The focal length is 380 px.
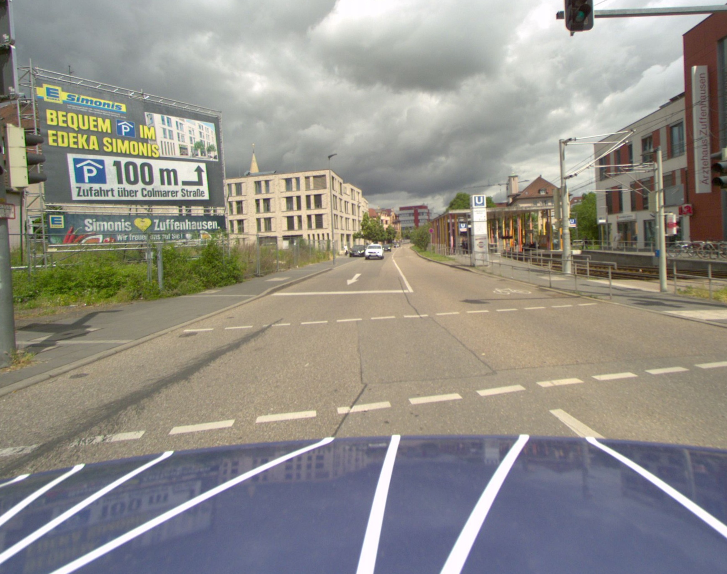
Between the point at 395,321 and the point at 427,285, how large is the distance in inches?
256

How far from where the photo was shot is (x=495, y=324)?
746 centimetres

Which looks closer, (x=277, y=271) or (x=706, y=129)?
(x=277, y=271)

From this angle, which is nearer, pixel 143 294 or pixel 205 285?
pixel 143 294

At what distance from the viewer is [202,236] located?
16625mm

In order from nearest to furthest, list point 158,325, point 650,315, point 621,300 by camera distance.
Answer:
point 650,315 → point 158,325 → point 621,300

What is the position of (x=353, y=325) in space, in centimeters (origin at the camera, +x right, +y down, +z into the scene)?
(-17, 77, 799)

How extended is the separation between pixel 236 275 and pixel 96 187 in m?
5.51

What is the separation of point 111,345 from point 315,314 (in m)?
3.93

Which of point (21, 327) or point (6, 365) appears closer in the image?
point (6, 365)

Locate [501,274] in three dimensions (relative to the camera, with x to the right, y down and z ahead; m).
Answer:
(6.75, -0.64, 17.85)

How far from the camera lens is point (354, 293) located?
12.6 meters

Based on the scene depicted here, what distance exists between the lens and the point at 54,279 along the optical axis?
470 inches

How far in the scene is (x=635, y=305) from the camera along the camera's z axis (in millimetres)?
8664

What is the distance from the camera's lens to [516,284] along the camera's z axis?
44.8 ft

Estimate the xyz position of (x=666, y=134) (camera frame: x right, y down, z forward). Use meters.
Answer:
(25.80, -12.94, 28.89)

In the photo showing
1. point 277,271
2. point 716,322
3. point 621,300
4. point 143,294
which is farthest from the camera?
point 277,271

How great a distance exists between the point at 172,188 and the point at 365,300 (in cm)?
978

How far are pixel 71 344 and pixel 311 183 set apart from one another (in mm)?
60882

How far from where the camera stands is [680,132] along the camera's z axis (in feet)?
89.7

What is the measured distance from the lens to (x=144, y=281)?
1211 cm

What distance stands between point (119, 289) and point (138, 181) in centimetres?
503

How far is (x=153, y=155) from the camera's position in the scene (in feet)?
48.7
